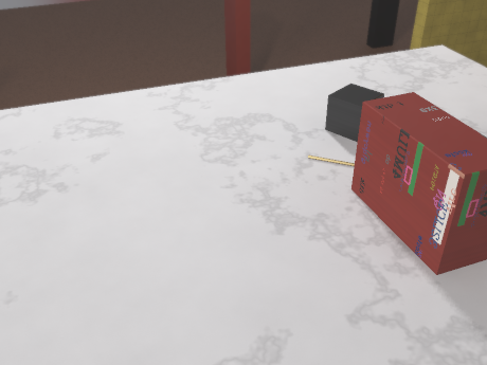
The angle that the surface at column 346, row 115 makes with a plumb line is 0°.
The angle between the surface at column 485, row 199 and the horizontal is 90°.
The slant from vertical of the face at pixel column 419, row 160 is 0°.
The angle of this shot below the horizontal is 34°.
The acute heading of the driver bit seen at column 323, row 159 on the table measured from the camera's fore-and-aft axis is 68°.
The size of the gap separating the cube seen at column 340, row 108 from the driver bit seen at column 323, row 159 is 4.3 centimetres.
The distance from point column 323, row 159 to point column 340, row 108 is 6.2 centimetres.
